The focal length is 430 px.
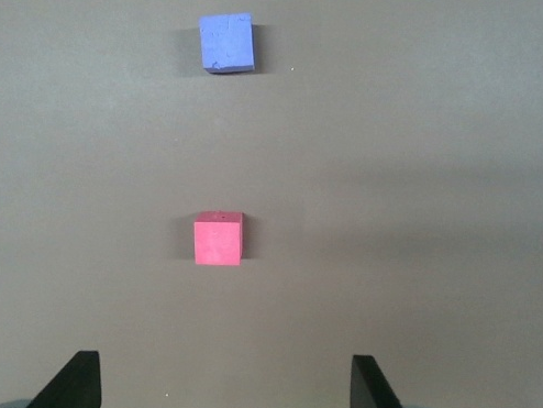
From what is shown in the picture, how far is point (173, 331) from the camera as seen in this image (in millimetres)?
643

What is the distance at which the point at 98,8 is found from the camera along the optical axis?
0.55 m

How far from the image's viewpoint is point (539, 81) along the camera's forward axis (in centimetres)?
57.9

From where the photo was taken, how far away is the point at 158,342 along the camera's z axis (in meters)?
0.65

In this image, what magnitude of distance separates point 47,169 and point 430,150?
536 mm

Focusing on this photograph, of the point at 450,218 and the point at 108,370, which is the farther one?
the point at 108,370

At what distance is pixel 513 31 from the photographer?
567 millimetres

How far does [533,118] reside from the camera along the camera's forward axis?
0.59 metres

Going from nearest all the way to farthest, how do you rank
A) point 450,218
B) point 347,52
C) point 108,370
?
point 347,52
point 450,218
point 108,370

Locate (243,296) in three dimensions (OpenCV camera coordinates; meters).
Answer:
(-0.042, 0.139, 0.633)

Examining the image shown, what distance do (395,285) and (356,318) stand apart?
0.248 feet

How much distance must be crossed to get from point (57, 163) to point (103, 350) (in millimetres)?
296

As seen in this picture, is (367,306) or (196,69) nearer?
(196,69)

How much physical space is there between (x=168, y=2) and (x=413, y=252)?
0.48 metres

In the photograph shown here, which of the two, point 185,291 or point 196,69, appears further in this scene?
point 185,291

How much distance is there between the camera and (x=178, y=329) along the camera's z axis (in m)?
0.64

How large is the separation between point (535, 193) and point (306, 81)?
0.36m

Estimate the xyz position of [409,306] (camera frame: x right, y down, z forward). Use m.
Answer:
(0.206, 0.153, 0.639)

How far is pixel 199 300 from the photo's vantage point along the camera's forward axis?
24.94 inches

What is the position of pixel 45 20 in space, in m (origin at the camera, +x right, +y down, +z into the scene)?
(-0.298, -0.242, 0.554)

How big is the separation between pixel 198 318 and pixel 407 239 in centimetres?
33.1

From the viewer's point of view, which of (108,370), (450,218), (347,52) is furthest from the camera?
(108,370)

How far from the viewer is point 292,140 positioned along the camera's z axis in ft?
1.93
